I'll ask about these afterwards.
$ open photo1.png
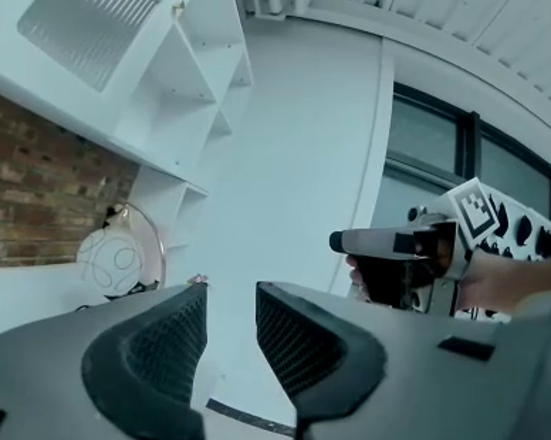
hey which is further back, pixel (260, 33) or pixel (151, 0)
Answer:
Pixel (260, 33).
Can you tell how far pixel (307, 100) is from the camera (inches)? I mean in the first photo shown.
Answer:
~47.6 inches.
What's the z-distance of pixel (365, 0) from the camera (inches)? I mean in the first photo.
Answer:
~44.3 inches.
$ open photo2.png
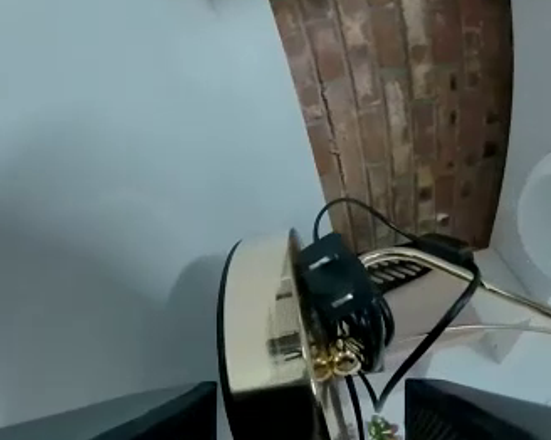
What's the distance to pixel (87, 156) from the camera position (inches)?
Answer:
~5.7 inches.
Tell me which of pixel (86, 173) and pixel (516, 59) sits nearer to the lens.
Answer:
Pixel (86, 173).
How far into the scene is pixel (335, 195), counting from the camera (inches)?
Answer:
~24.1 inches.
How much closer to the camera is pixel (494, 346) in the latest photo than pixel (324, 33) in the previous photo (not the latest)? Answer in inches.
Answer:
29.6 inches.
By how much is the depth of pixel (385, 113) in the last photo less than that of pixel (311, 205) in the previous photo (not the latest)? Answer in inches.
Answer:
26.7 inches.
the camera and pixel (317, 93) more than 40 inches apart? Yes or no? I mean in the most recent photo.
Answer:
No.
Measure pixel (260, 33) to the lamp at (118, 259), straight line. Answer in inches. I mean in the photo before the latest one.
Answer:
~68.9 inches.
